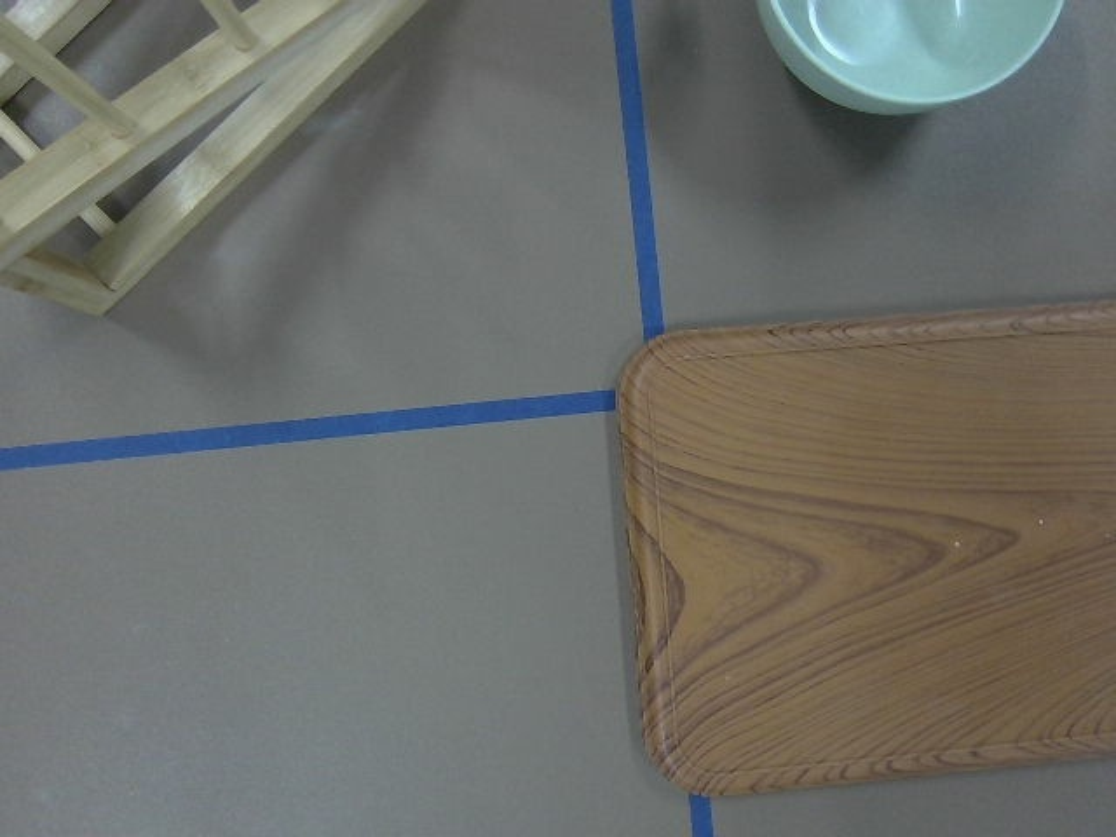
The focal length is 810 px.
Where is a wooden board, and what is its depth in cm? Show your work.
Pixel: (874, 504)
Opposite edges: (865, 323), (897, 775)
Apparent size = √((897 − 865)² + (775 − 323)²) = 453 px
True size ≈ 21.2 cm
Distance = focal length × true size / apparent size = 810 × 21.2 / 453 = 37.9 cm
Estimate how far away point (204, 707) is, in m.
0.379
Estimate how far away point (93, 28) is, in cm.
38.2
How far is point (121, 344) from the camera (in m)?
0.380
